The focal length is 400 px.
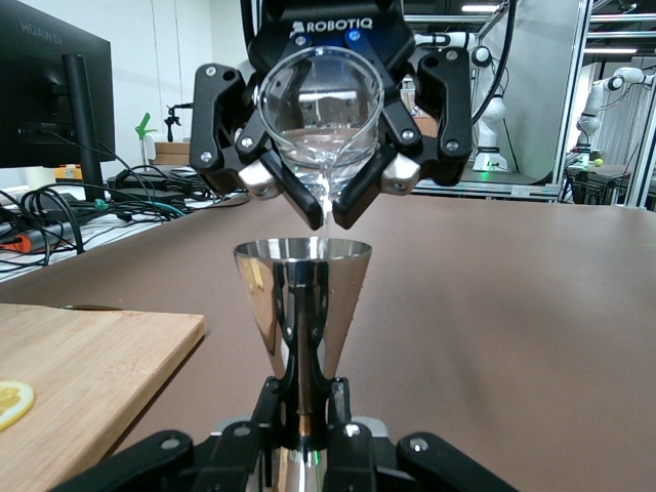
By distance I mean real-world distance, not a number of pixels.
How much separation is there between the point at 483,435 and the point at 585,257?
52.7cm

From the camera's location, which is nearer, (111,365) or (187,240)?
(111,365)

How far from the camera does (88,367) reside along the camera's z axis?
0.279m

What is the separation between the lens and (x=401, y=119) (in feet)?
0.696

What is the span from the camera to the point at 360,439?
0.371 feet

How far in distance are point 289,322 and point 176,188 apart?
1095mm

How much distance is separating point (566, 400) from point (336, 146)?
0.251m

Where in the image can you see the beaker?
(321, 113)

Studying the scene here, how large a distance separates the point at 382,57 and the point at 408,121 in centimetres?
4.0

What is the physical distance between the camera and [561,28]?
1.928 meters

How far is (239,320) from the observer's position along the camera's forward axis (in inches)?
15.69

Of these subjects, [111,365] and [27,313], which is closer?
[111,365]

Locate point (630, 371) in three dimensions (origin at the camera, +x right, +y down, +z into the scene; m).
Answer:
(0.249, 0.101, 0.327)

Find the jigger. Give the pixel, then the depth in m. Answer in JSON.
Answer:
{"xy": [303, 292], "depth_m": 0.114}

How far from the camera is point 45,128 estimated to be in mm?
848

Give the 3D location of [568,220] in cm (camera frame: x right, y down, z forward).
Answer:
(58.0, -7.2, 96.6)

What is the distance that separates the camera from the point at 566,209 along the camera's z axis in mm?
1139

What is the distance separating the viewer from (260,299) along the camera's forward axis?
0.391ft
